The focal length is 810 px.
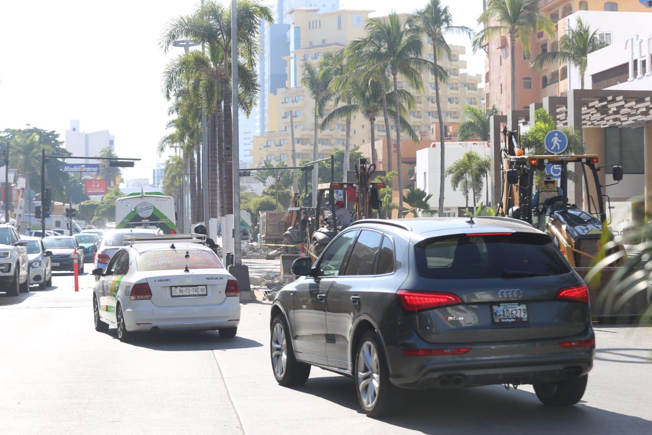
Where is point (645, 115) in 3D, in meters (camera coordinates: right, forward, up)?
(13.47, 34.28, 4.30)

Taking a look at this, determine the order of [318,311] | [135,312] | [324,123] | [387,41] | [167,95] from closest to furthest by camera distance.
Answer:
1. [318,311]
2. [135,312]
3. [167,95]
4. [387,41]
5. [324,123]

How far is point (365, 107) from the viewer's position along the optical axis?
2630 inches

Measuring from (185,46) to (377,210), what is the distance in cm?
2523

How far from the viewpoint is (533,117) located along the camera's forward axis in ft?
123

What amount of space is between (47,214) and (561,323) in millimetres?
47836

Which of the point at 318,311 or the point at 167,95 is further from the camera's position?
the point at 167,95

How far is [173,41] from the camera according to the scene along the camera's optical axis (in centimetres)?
4100

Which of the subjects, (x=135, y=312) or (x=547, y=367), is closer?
(x=547, y=367)

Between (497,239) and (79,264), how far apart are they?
106ft

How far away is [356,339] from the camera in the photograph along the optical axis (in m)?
6.96

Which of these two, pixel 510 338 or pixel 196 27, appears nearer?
pixel 510 338

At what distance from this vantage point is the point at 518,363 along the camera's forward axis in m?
6.20

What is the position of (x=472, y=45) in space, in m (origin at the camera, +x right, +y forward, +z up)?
(10.46, 58.12, 12.31)

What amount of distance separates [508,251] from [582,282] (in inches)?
24.4

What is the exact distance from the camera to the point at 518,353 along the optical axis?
621 centimetres

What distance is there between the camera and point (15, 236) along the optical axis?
2278cm

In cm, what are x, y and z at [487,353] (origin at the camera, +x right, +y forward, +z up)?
(122, 615, -103)

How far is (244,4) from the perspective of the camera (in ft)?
125

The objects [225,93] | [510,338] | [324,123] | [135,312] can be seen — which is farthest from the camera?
[324,123]

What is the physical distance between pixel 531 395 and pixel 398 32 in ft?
169

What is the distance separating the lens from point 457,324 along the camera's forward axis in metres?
6.18

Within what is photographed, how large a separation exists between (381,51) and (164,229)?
26340mm
